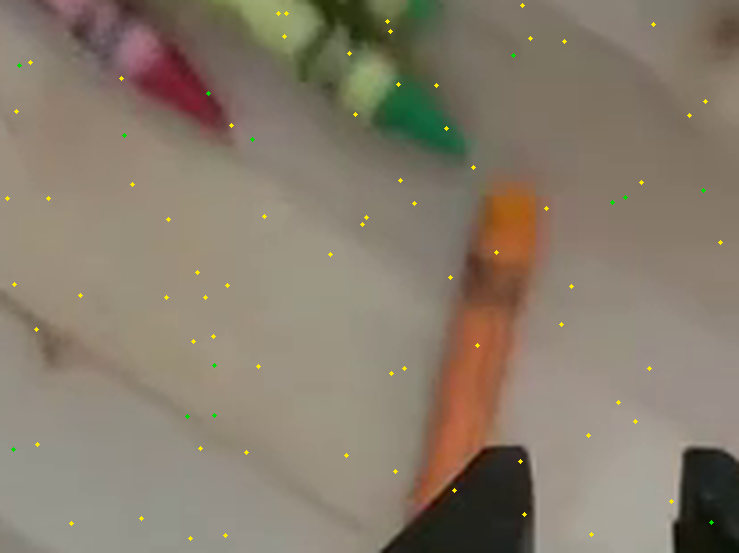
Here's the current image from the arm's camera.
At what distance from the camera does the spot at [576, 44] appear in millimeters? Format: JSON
{"value_mm": 145}
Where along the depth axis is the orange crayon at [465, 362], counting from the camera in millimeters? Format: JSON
{"value_mm": 163}
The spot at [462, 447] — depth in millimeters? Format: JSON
{"value_mm": 170}
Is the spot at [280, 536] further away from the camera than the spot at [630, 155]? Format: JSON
{"value": true}
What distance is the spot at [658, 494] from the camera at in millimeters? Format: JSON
{"value_mm": 168}
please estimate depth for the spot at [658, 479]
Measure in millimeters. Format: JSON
{"value_mm": 167}
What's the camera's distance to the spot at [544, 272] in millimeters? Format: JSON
{"value_mm": 160}
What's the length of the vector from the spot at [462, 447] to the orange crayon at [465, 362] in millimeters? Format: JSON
{"value_mm": 15}
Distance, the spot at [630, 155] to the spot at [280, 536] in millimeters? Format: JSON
{"value_mm": 91}
